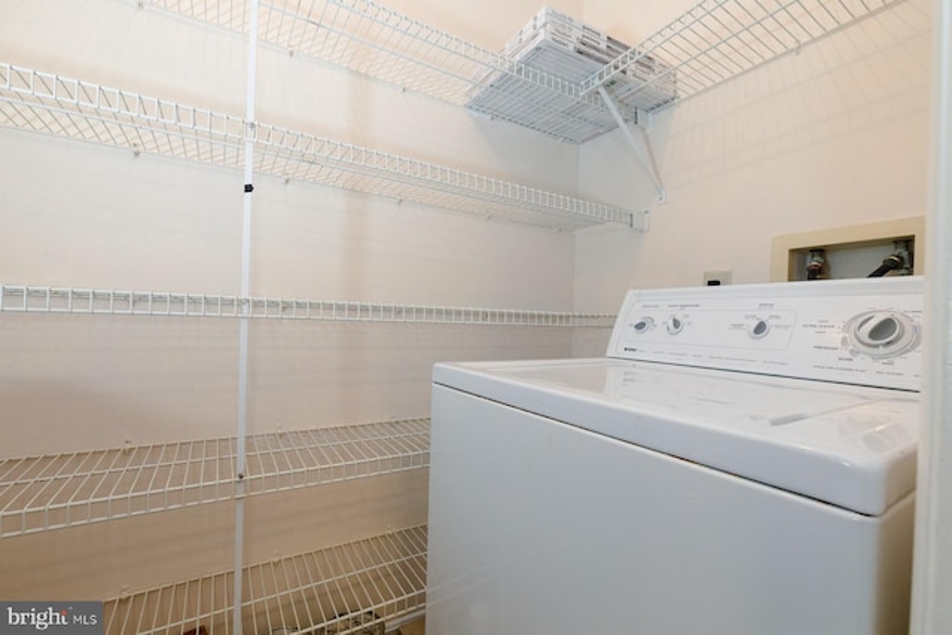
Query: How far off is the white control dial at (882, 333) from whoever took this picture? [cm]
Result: approx. 68.0cm
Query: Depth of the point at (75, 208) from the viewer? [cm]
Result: approx. 90.3cm
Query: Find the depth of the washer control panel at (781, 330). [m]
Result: approx. 0.775m
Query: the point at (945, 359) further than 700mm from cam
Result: nope
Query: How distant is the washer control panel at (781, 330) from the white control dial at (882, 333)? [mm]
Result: approx. 127mm
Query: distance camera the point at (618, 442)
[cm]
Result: approx. 50.1cm
